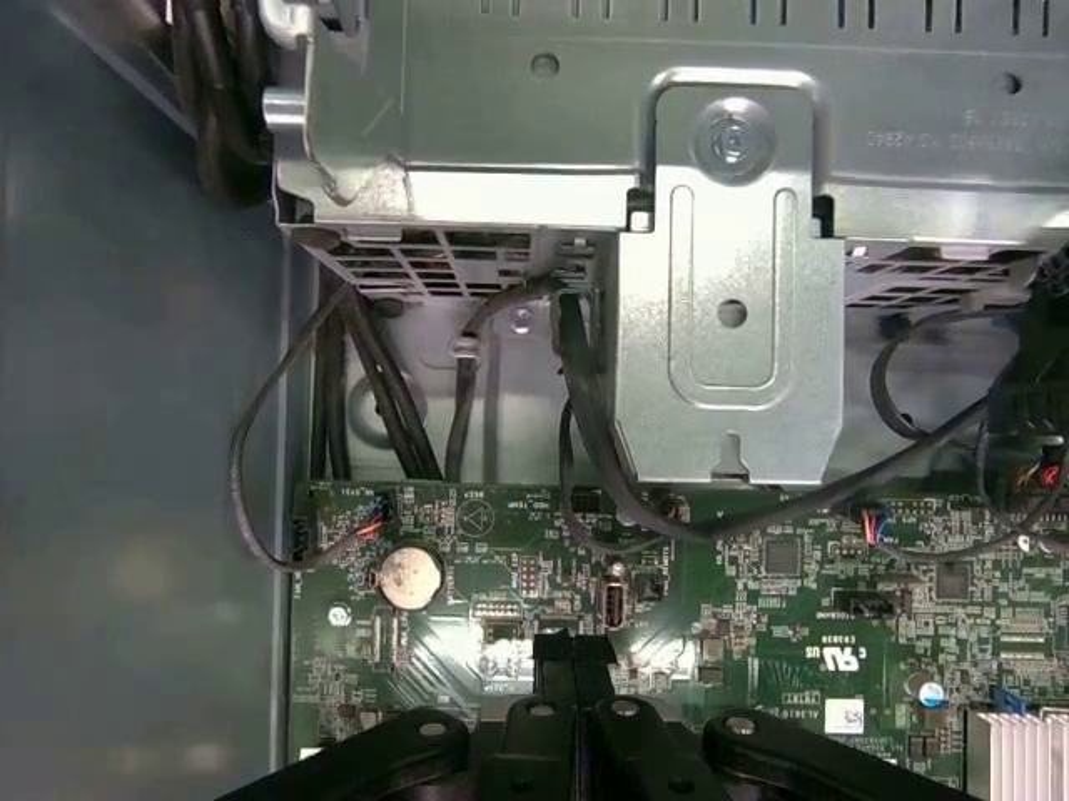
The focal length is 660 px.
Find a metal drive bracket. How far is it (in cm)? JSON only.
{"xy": [725, 292], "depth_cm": 13.9}
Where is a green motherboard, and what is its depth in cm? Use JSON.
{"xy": [792, 621], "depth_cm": 22.1}
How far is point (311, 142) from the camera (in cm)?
8.2
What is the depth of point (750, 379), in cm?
13.9
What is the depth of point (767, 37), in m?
0.14
